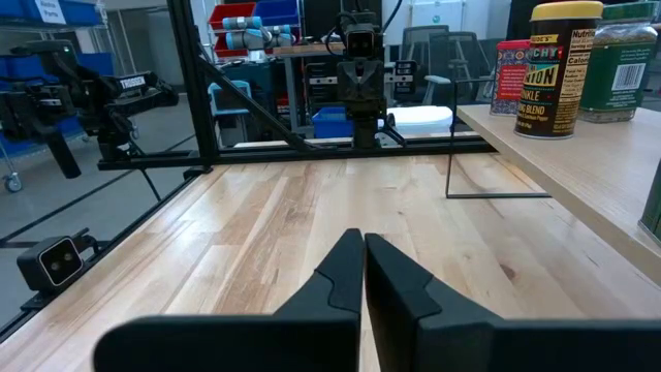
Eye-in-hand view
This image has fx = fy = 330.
- I'm trying to aim at the green-lidded jar seen at (625, 36) — tell me the sideways and up/down shift.
- Right 0.259 m, up 0.080 m.
- Along the gripper's pointing direction, how far is the fingertip plane from the green-lidded jar seen at (625, 36)?
- 0.239 m.
